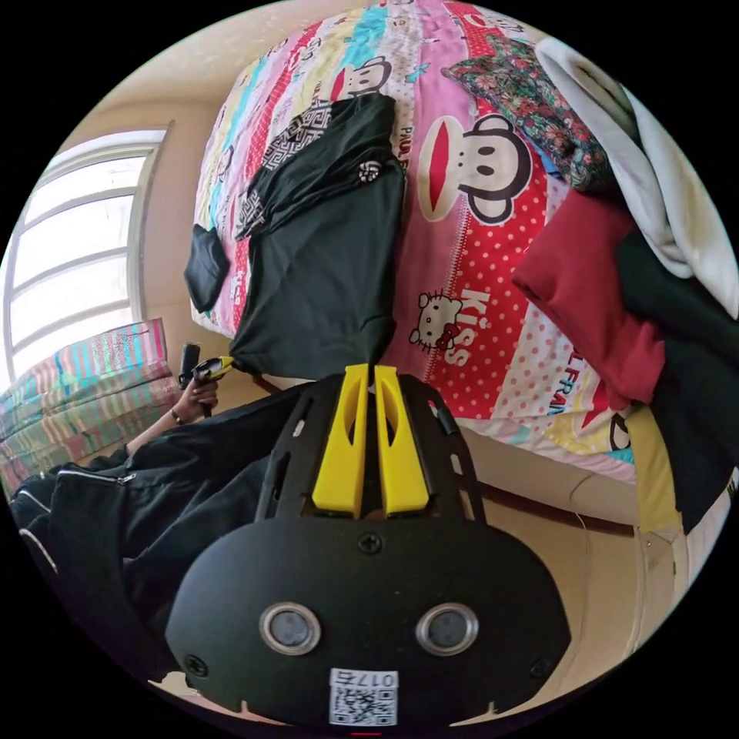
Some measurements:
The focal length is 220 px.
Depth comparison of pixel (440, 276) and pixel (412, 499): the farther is pixel (440, 276).
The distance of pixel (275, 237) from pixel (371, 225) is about 250 millimeters.
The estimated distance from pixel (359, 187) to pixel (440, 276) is 201 millimeters.
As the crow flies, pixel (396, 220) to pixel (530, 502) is 1317 millimeters.
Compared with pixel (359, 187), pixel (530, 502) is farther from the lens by 561 millimeters.
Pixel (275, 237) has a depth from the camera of 387 millimeters.
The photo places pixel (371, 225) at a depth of 276 millimeters.
